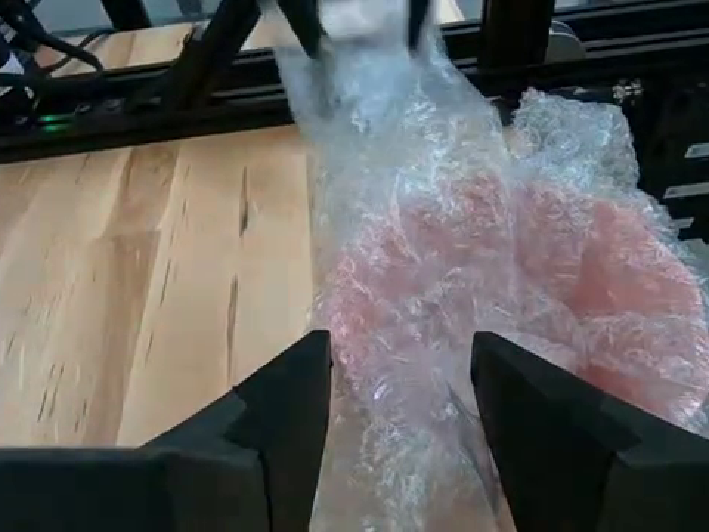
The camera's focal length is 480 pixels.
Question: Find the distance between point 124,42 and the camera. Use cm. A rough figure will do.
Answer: Its depth is about 45 cm.

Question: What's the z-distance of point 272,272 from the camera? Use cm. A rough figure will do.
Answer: Somewhere near 25 cm.

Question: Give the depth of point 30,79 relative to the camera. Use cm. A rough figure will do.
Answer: The depth is 33 cm.

